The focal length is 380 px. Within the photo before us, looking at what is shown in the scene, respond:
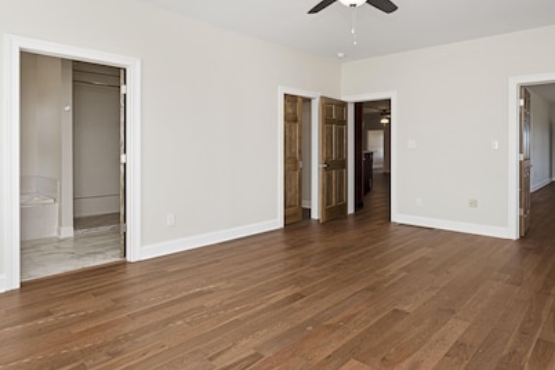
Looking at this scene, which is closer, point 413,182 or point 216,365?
point 216,365

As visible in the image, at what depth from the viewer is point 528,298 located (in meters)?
3.01

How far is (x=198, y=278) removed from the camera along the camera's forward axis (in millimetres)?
3732

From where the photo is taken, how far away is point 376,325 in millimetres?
2675

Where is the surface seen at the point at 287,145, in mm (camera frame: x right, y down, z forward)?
(186, -639, 5950)

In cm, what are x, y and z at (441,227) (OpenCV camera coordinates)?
(247, 62, 554)

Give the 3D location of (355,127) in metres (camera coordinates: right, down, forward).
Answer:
(1.54, -1.14, 7.21)

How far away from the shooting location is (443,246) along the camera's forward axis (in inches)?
181

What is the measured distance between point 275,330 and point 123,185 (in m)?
2.54

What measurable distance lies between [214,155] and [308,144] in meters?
2.60

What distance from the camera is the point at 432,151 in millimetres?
5553

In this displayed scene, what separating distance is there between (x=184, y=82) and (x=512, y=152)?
4.30 metres

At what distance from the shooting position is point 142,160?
4.27 meters

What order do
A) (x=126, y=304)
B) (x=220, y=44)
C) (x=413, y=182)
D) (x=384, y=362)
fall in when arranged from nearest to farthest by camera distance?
(x=384, y=362) < (x=126, y=304) < (x=220, y=44) < (x=413, y=182)

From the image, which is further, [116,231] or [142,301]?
[116,231]

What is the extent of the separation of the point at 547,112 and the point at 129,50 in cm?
1271

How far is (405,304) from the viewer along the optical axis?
298cm

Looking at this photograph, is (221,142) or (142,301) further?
(221,142)

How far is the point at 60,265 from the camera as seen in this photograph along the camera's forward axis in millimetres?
4249

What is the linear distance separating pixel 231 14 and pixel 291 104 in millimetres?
1915

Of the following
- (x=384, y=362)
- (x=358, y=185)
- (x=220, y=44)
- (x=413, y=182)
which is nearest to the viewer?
(x=384, y=362)

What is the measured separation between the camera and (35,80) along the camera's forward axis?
215 inches

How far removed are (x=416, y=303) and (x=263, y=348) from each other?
1.31 metres
